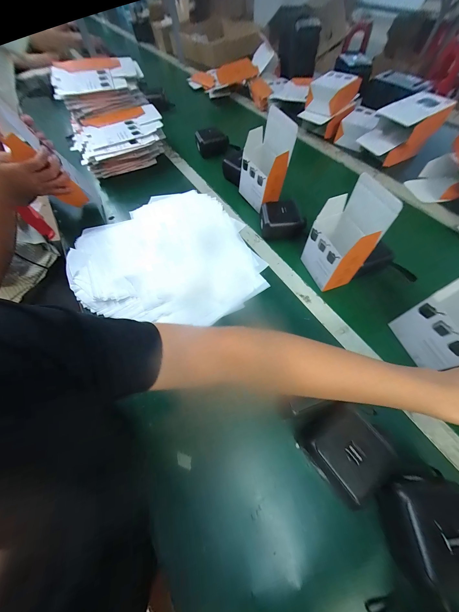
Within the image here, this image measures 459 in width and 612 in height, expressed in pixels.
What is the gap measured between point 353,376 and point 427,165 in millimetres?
688

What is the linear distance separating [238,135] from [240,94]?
0.563ft

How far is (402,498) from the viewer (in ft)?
0.799

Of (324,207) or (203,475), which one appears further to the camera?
(324,207)

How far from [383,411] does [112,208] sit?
2.958 ft

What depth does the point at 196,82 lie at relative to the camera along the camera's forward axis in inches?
40.33

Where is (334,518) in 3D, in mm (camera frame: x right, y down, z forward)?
(137, 276, 272)

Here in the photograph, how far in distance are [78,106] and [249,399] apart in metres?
0.950

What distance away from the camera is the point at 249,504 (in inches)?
11.23

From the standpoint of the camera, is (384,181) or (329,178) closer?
(384,181)

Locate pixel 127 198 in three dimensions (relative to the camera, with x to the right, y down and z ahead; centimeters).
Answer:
(-34.1, -36.1, 70.0)

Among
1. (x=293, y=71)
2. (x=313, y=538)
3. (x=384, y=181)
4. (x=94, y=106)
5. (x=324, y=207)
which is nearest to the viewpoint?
(x=313, y=538)

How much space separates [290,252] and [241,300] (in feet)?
0.713

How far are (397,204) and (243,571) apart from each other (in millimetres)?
523

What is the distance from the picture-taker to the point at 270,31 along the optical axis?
1.135 metres

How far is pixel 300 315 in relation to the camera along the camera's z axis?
0.419 metres

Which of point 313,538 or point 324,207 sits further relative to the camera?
point 324,207

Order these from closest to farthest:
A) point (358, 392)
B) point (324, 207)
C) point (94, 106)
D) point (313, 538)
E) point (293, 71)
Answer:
point (358, 392) → point (313, 538) → point (324, 207) → point (94, 106) → point (293, 71)

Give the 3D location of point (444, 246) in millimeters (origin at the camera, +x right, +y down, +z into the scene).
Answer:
(542, -149, 527)

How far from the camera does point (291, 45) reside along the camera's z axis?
0.818 m

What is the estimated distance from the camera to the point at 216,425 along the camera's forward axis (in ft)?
1.090

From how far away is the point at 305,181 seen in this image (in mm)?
740

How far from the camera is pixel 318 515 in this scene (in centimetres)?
27.6
